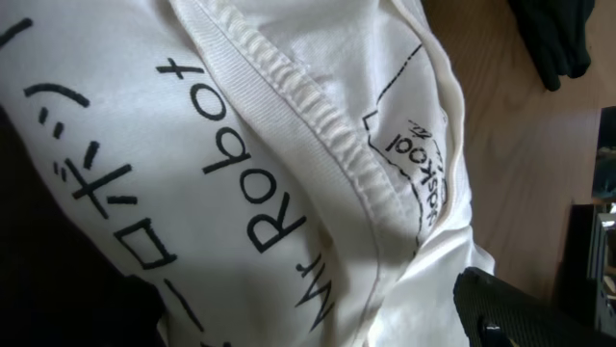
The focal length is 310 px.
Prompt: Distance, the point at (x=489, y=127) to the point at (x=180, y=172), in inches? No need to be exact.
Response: 10 in

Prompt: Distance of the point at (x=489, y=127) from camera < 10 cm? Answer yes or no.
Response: no

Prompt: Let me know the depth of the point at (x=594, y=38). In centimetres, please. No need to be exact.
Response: 53 cm

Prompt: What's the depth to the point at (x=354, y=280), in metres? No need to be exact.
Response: 0.10 m

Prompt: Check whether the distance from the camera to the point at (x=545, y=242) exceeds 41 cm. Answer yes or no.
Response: no

